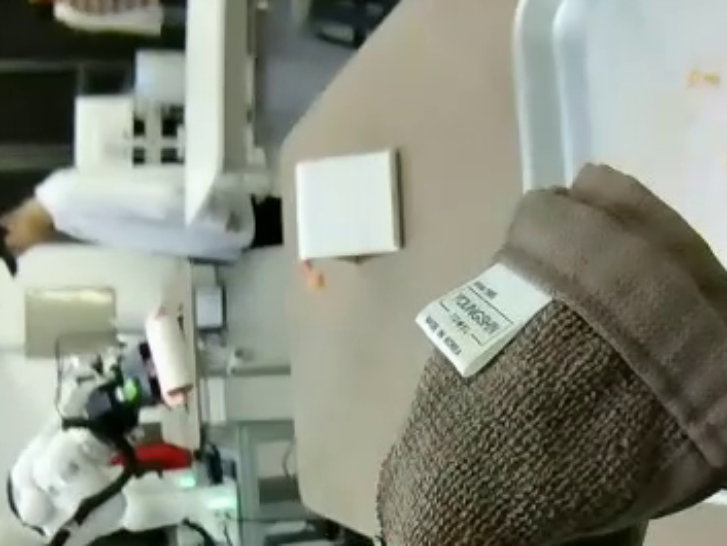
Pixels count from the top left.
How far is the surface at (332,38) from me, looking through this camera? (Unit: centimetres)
Maybe 294.7 cm.
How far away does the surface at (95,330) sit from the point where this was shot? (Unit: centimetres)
Roughly 574.8 cm from the viewpoint.
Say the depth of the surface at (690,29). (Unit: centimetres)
39.7 cm from the camera.
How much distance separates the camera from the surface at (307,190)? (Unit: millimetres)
The depth is 838 mm.
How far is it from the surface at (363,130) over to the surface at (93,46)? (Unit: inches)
About 215.7 in apart.
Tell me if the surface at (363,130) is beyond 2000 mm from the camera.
no
